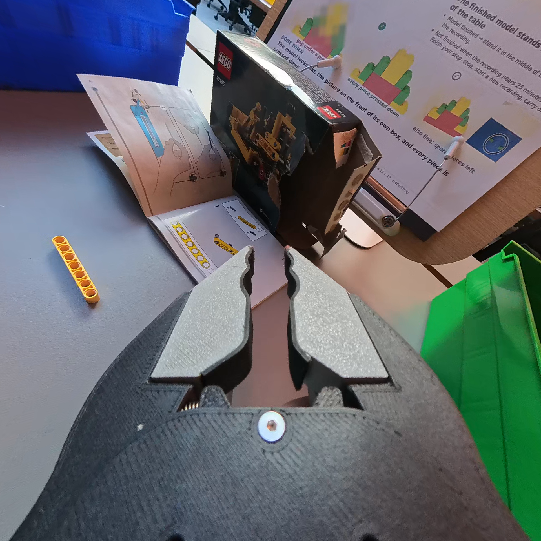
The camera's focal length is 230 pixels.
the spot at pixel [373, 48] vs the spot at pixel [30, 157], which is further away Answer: the spot at pixel [373, 48]
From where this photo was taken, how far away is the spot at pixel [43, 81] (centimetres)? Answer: 24.3 cm
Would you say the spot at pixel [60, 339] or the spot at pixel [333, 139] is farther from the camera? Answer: the spot at pixel [333, 139]
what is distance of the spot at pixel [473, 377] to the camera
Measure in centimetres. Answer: 15.8 cm
